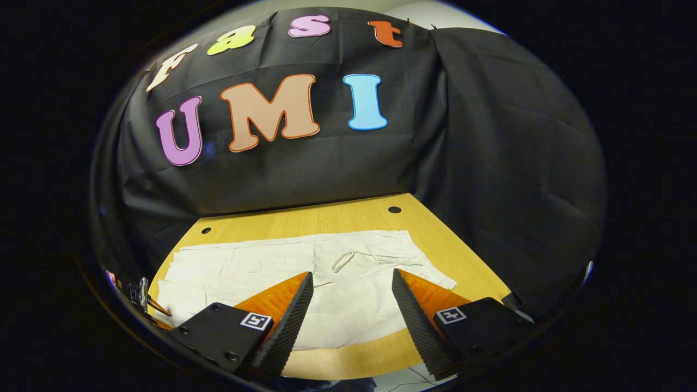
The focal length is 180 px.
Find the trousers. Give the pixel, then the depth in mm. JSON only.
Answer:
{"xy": [272, 272], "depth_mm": 415}

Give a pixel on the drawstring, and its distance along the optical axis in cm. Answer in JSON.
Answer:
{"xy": [347, 258], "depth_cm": 46.4}

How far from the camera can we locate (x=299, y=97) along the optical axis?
0.533 m

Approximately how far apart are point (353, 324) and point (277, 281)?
229mm

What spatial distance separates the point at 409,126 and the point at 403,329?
0.824 metres

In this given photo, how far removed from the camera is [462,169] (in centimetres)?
76.6

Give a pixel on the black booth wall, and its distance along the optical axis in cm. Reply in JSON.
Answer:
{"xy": [490, 163], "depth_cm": 61.3}

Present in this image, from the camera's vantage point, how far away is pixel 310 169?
0.673 meters

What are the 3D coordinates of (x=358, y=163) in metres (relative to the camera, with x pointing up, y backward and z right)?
(0.176, -0.712, 0.042)

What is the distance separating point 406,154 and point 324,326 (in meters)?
0.780

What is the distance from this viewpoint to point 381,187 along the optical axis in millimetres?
789

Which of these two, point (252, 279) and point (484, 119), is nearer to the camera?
point (252, 279)

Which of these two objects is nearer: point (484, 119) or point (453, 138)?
point (484, 119)

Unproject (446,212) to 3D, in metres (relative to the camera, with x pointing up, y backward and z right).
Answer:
(-0.078, -0.916, 0.578)

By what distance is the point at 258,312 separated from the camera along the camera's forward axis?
0.078m

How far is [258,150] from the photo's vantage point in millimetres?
581

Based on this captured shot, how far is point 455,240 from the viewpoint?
0.483m

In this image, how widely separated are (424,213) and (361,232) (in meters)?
0.284

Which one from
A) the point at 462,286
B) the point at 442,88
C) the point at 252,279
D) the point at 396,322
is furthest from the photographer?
the point at 442,88

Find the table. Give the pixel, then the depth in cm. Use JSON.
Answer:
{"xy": [337, 218], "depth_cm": 67.0}

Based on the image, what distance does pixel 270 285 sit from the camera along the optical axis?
370 millimetres
